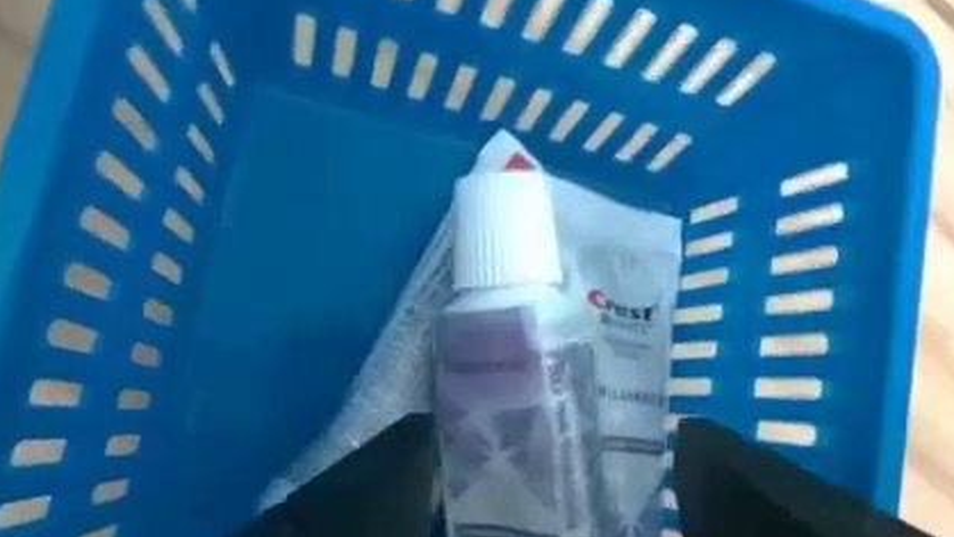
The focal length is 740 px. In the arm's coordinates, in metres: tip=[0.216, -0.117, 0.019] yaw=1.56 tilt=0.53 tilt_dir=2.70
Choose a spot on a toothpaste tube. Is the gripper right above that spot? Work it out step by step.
Toothpaste tube: pixel (517, 474)
Going straight down, the gripper lands at: (546, 439)
Error right in the picture ≈ -0.004 m
Error up in the picture ≈ -0.006 m
Picture right, in the arm's axes = (cos(yaw), sin(yaw)) = (cos(1.56), sin(1.56)) = (0.011, 1.000)
Picture up, in the arm's axes = (-sin(yaw), cos(yaw)) = (-1.000, 0.011)
Move = error right × picture right + error up × picture up = -0.004 × (0.011, 1.000) + (-0.006) × (-1.000, 0.011) = (0.006, -0.004) m
Goal = tip + move = (0.216, -0.117) + (0.006, -0.004) = (0.222, -0.121) m
Distance to move = √(0.006² + (-0.004)²) = 0.007 m
Lined up (within 0.02 m)? 0.007 < 0.02, so yes
